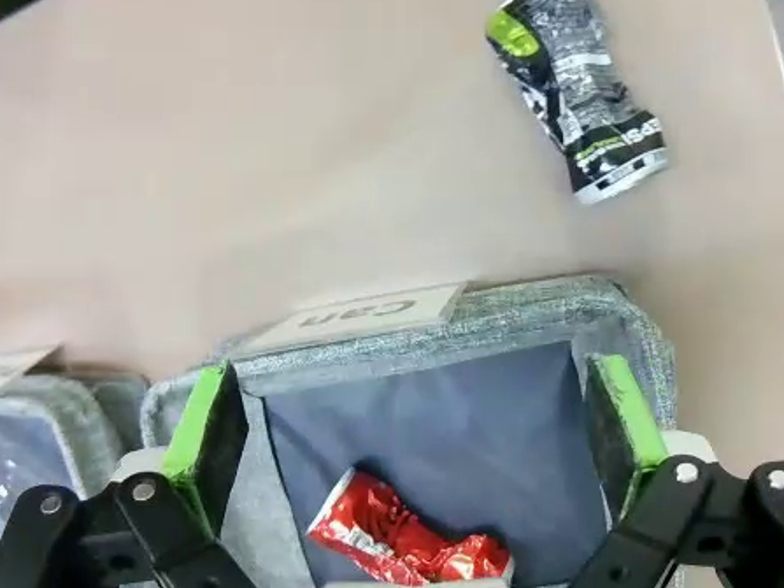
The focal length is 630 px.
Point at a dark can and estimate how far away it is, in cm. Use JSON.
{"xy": [576, 85], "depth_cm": 32.1}
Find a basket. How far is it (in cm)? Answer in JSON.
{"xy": [537, 306], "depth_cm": 29.1}
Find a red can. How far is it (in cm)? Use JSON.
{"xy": [406, 541], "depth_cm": 34.4}
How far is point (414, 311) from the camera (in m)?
0.324
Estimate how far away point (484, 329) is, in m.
0.293
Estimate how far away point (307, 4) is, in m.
0.409
